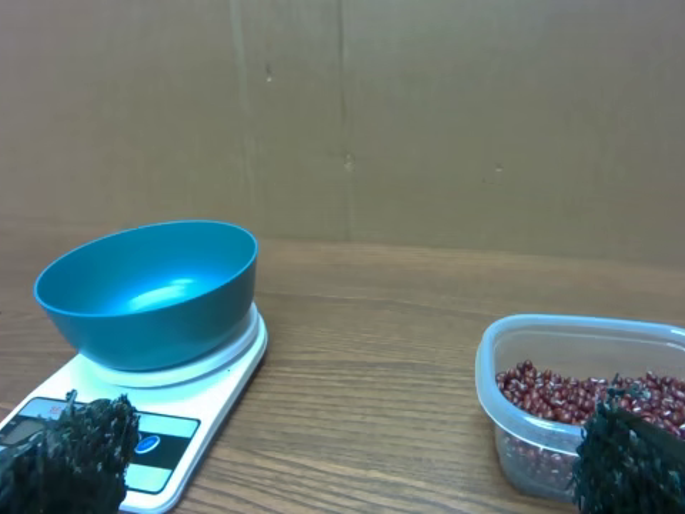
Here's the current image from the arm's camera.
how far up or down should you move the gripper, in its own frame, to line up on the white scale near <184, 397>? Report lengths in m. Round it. down by 0.17
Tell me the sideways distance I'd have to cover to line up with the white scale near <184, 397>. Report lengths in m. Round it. left by 0.13
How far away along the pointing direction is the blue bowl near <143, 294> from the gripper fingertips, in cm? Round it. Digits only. 31
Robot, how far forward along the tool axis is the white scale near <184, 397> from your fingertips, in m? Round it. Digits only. 0.19
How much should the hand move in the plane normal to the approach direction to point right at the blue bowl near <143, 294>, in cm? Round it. left by 21, then down by 14
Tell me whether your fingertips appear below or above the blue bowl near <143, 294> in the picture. below
